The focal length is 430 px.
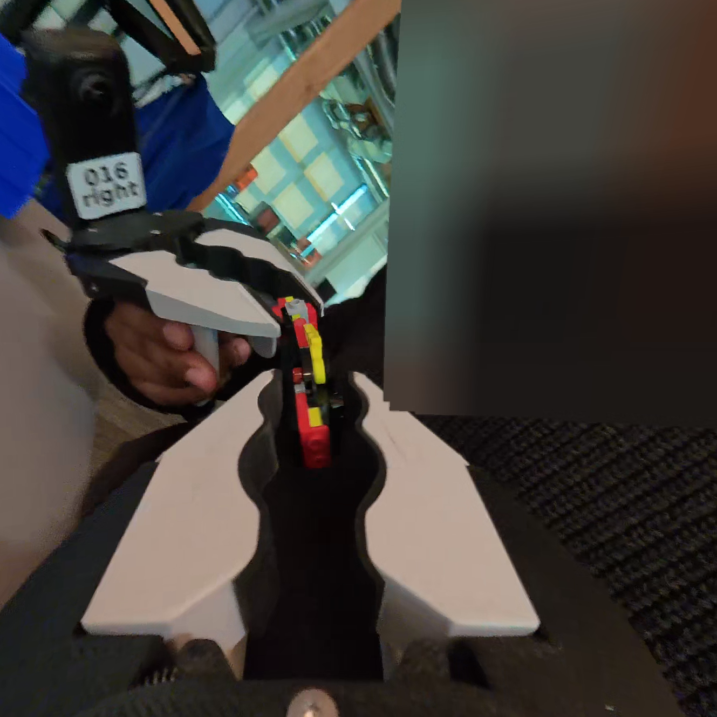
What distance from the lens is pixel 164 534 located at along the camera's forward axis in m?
0.071

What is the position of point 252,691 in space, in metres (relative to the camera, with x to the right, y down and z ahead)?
(-0.013, 0.040, 0.046)

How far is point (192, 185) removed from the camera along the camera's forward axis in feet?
6.573

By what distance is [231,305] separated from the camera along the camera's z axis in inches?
6.85

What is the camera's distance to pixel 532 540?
7.6cm

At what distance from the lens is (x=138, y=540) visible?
0.226 feet

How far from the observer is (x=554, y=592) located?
0.067m

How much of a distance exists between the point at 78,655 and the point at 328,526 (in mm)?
160

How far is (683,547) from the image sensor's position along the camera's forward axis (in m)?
0.131

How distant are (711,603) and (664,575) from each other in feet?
0.038

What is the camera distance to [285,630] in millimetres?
169

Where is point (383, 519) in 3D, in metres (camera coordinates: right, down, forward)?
(0.004, 0.031, 0.078)

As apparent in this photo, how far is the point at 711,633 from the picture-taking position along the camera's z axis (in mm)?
116

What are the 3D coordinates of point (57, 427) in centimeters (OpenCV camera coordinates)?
(-18.0, 4.2, 23.7)
